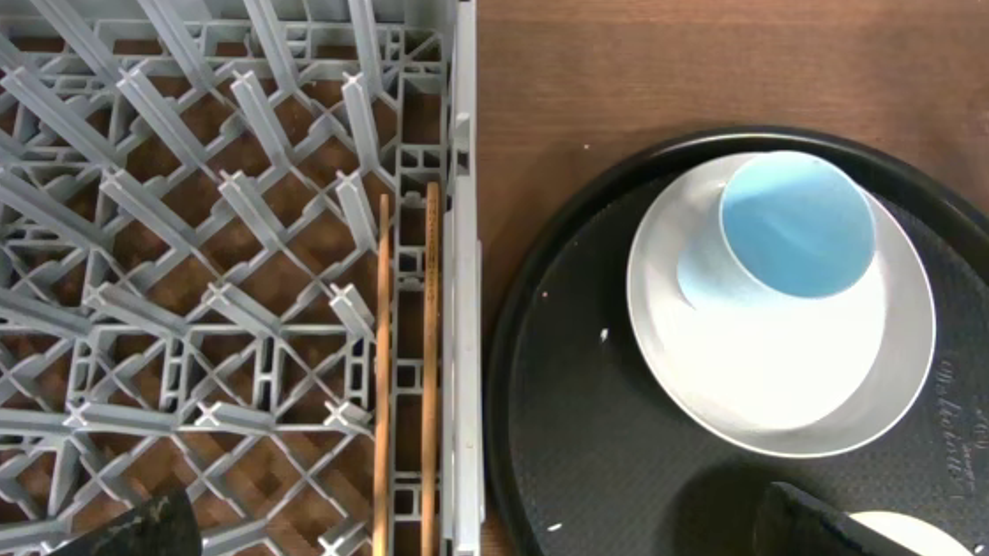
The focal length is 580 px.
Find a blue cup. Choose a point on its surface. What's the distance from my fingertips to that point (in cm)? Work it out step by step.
Where the fingertips would meet: pixel (476, 518), depth ≈ 9.5 cm
Blue cup: pixel (781, 251), depth ≈ 29.5 cm
Forward = object depth - fingertip depth = 29.5 - 9.5 = 20.0 cm
Right of the fingertips ≈ 15.6 cm
Down from the fingertips ≈ -6.7 cm
Total distance = √(forward² + right² + down²) = √(20.0² + 15.6² + (-6.7)²) = 26.2 cm
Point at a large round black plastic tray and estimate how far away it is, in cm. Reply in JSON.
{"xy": [627, 491], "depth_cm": 32.5}
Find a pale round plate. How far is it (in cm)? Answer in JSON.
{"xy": [795, 382], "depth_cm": 34.4}
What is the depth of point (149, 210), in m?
0.282
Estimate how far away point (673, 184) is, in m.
0.348
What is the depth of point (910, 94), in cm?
40.7
